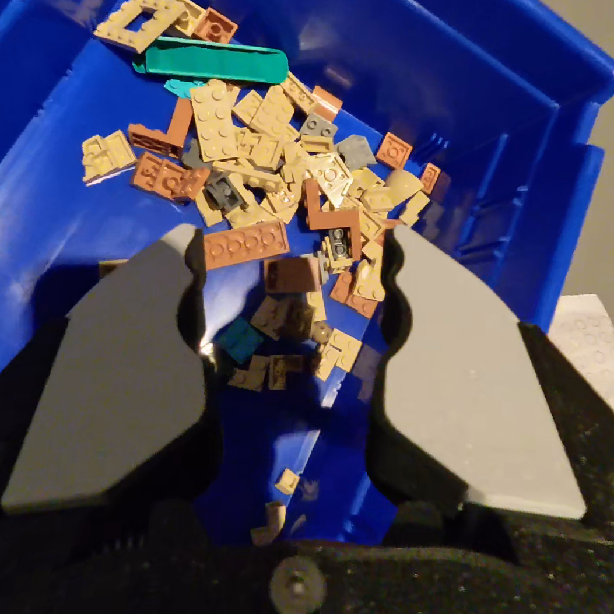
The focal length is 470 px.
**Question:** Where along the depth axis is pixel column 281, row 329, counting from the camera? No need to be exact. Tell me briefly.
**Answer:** The camera sees pixel column 281, row 329 at a depth of 22 centimetres.

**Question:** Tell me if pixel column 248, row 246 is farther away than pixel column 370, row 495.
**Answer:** yep

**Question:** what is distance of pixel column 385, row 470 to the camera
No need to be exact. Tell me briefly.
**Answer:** From the viewpoint of this photo, pixel column 385, row 470 is 8 centimetres away.

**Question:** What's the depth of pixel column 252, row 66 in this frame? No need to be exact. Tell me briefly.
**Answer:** Seen from the camera, pixel column 252, row 66 lies at a depth of 22 centimetres.

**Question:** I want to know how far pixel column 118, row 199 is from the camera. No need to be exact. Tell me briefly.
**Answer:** Measured from the camera, pixel column 118, row 199 is 21 centimetres away.

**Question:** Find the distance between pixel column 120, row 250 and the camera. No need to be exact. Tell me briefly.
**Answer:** Along the camera's viewing axis, pixel column 120, row 250 is 21 centimetres out.

